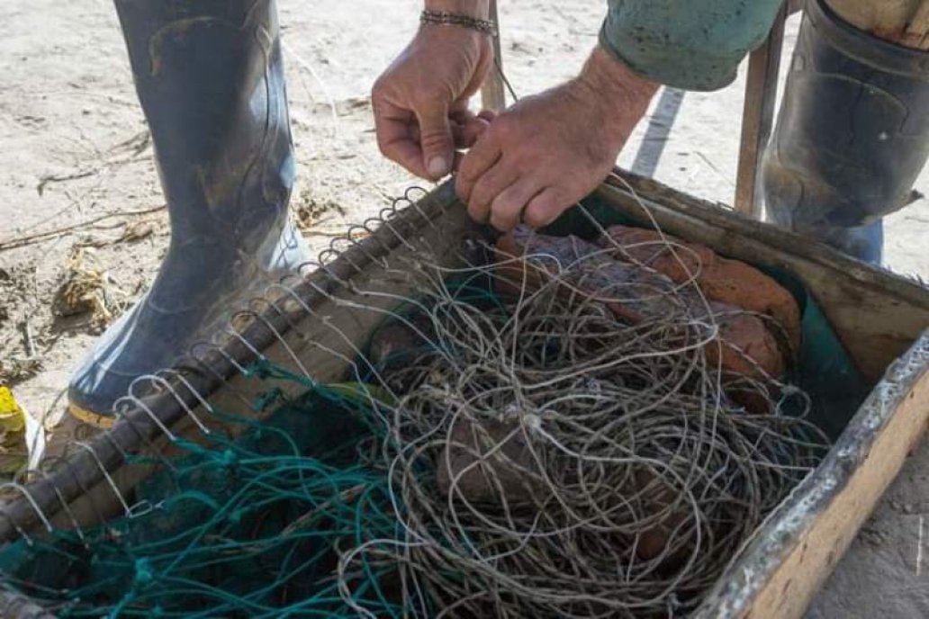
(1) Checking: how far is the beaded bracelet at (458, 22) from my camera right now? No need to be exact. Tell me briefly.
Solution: 1.4 meters from the camera.
